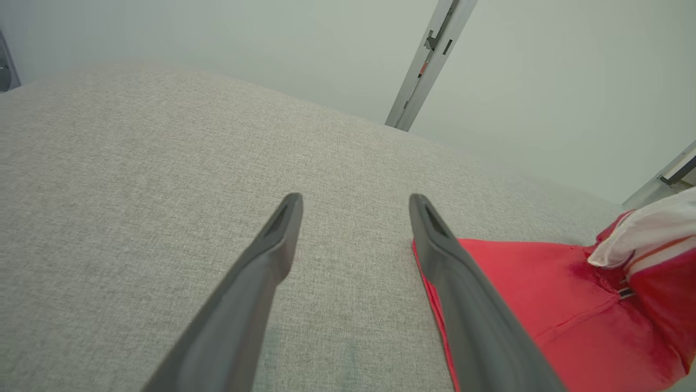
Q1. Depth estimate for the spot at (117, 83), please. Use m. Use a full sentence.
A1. The spot at (117, 83) appears at a camera distance of 0.29 metres.

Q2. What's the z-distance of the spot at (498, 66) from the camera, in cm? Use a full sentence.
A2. The spot at (498, 66) has a depth from the camera of 66 centimetres.

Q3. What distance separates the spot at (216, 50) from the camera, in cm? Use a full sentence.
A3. The estimated depth of the spot at (216, 50) from the camera is 62 centimetres.

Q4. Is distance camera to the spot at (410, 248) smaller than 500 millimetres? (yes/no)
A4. Yes

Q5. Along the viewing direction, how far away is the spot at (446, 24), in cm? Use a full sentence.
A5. The spot at (446, 24) has a depth from the camera of 61 centimetres.

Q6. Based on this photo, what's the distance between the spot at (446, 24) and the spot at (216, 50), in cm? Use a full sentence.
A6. The distance from the spot at (446, 24) to the spot at (216, 50) is 54 centimetres.

